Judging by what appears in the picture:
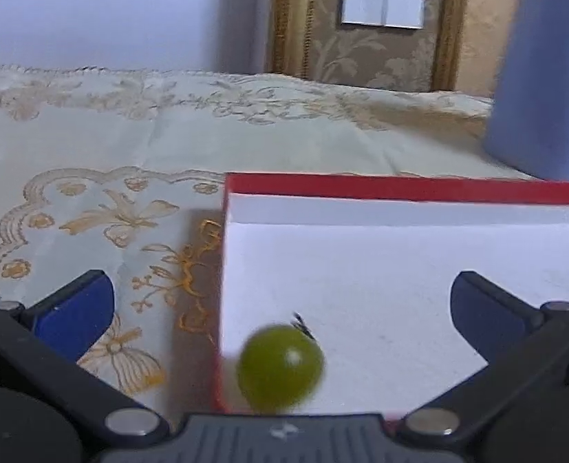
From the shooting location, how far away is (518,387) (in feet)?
0.238

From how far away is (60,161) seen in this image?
386 millimetres

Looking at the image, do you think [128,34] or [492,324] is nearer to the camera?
[492,324]

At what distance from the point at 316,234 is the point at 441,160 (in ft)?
0.645

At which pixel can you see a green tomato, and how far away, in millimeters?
[281,366], 190 millimeters

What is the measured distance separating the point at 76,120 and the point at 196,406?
0.359 m

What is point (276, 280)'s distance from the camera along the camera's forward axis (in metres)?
0.281

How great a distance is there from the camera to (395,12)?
0.892 meters

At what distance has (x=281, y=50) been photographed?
33.97 inches

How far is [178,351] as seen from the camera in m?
0.225

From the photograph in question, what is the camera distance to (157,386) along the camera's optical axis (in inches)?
8.11

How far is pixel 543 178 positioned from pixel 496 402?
0.442 meters

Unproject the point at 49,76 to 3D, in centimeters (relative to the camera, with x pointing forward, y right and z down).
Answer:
(57.7, -29.8, -18.6)

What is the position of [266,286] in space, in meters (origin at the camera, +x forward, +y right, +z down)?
(0.275, -0.010, 0.030)

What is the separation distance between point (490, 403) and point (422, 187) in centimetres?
27.8

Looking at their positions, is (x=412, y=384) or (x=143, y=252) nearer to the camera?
(x=412, y=384)

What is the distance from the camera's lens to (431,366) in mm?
231

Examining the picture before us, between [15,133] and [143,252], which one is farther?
[15,133]
